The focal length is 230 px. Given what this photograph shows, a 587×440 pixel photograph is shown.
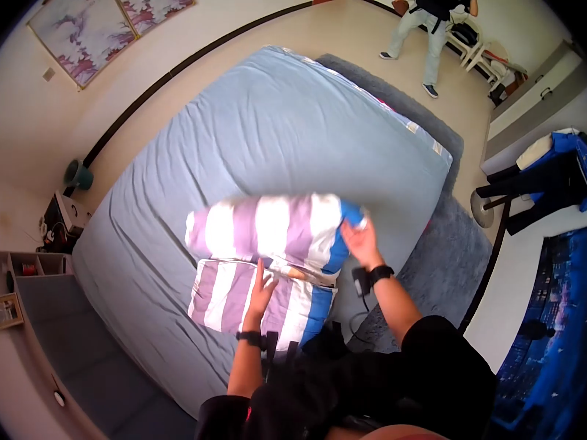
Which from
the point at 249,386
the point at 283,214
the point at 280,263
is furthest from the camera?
the point at 280,263

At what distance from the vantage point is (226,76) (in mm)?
1165

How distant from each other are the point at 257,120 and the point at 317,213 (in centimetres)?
75.9

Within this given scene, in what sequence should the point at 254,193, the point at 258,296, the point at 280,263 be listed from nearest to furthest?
1. the point at 258,296
2. the point at 280,263
3. the point at 254,193

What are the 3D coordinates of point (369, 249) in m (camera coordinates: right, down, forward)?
(0.193, 0.074, 0.551)

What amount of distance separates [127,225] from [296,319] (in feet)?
3.046

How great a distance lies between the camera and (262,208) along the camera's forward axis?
61.3 cm

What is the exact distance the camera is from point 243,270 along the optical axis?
810 millimetres

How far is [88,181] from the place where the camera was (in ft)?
4.584

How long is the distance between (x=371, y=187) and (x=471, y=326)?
4.477 feet

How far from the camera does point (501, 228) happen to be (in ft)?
4.577

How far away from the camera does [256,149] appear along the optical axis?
104.0cm

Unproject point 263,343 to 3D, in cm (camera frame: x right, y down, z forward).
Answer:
(-7.0, 29.2, 47.5)

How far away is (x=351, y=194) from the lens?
98.3 centimetres

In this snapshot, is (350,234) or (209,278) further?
(209,278)

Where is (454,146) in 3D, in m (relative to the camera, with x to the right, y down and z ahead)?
(1.517, -0.728, 1.649)

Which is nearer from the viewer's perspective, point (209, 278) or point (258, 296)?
point (258, 296)

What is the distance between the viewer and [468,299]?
132.4cm

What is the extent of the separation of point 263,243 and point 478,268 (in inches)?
70.96

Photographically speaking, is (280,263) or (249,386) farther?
(280,263)

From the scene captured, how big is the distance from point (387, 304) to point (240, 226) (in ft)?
1.391

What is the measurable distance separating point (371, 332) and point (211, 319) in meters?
1.057

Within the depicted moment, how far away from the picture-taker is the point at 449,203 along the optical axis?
1449mm
